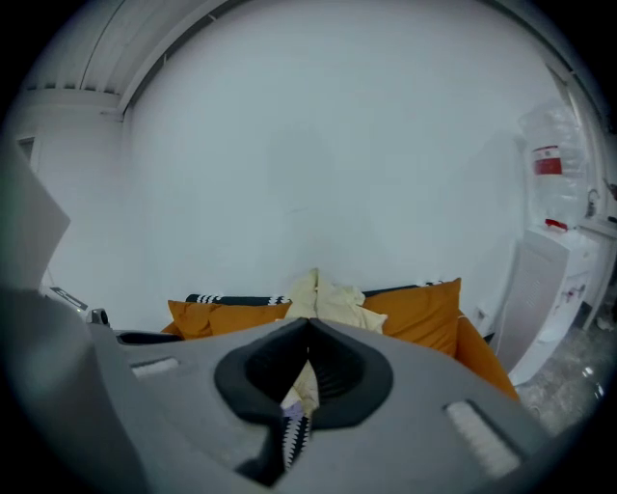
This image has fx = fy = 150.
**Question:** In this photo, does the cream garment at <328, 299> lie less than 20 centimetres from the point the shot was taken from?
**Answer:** no

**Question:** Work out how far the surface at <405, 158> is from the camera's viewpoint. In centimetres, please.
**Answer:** Maybe 39.1 centimetres.

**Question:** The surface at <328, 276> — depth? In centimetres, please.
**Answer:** 58.0 centimetres.

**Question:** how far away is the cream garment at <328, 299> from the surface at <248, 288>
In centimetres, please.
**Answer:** They're about 47.4 centimetres apart.

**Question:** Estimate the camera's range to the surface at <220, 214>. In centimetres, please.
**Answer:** Looks like 61.7 centimetres.

